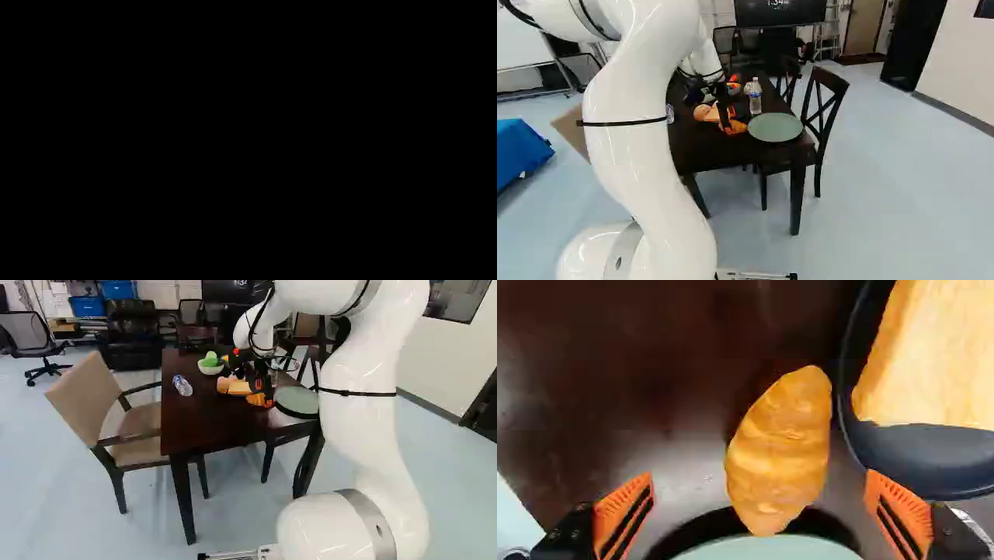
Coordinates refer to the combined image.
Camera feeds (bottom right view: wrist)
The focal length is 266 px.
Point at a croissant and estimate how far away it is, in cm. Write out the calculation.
Location: (782, 450)
Endpoints: (729, 447), (829, 452)
Span in the image = sqrt((829 - 729)^2 + (452 - 447)^2) = 100 px
Actual span ≈ 6.5 cm
Depth = focal length * actual span / span in the image = 266 * 6.5 / 100 = 17.3 cm
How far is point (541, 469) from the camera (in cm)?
18.8
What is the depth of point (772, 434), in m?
0.160
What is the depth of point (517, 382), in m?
0.158
